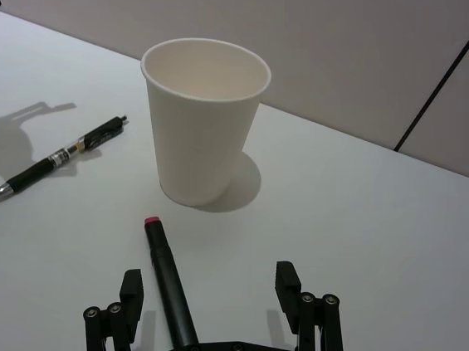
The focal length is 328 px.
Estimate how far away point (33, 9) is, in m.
0.484
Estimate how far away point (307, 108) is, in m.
0.382
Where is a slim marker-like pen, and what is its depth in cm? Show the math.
Position in the image: (164, 276)
Endpoints: (158, 285), (179, 279)
Size in the image = √((179 - 158)² + (285 - 279)²) = 22 px
Real size ≈ 1.5 cm
Depth = focal length × real size / size in the image = 328 × 1.5 / 22 = 22.4 cm
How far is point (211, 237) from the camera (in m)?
0.264
